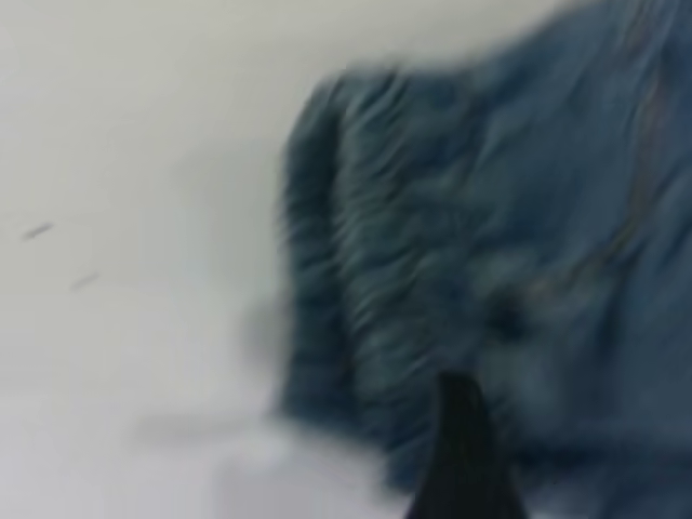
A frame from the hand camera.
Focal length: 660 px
The camera is separated from the spot at (1,495) by 19.8 cm.
The spot at (440,494) lies at roughly 8.6 cm from the camera.
Judging by eye, the spot at (457,503) is 8.4 cm from the camera.
From the camera's viewpoint, the closer of the spot at (1,289) and the spot at (477,412) is the spot at (477,412).
Of the spot at (196,382) and the spot at (491,486), the one with the larger depth is the spot at (196,382).
